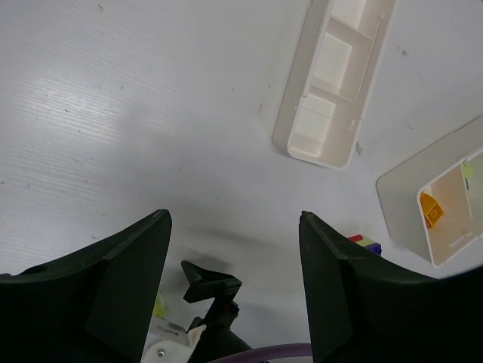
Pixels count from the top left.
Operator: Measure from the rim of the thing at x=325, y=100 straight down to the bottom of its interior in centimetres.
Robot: 5.6 centimetres.
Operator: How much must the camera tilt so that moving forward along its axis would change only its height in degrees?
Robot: 23°.
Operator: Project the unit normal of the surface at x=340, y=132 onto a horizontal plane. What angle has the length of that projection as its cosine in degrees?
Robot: 3°.
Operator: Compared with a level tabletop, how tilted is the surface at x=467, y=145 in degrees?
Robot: 84°.
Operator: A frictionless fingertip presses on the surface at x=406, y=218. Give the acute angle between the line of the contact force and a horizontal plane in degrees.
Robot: 7°.
